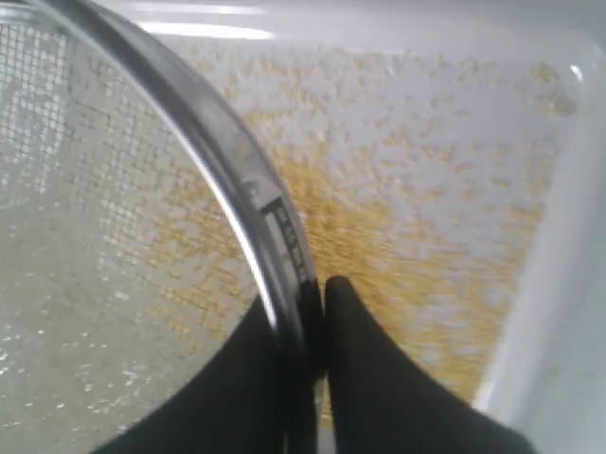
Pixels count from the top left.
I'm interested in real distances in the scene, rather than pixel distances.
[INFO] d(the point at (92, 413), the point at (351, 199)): 11.4 centimeters.
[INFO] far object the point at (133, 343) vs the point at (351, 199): The point at (351, 199).
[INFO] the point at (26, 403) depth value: 15.5 centimeters.
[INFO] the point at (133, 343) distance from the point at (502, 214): 12.4 centimeters.
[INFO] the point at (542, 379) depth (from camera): 15.4 centimeters.
